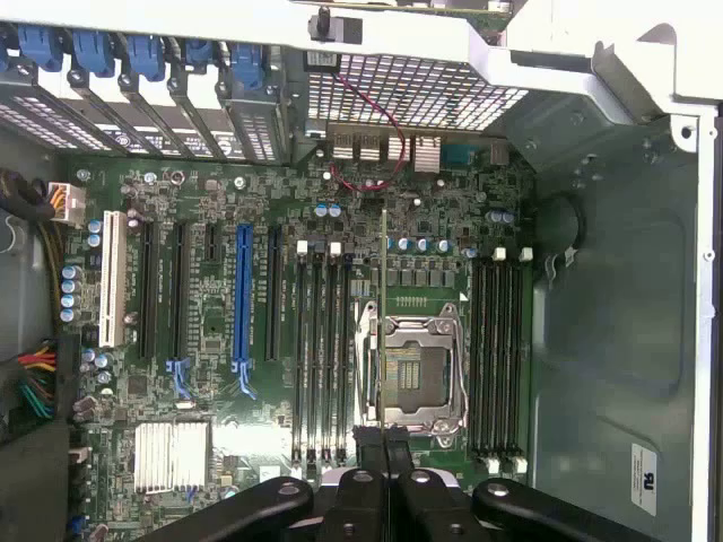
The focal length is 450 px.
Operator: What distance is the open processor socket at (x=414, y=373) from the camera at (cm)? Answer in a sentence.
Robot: The depth is 31.2 cm.
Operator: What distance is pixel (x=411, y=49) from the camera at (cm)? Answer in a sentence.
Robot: The depth is 16.3 cm.
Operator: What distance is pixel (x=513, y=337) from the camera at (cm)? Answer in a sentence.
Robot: The depth is 32.1 cm.
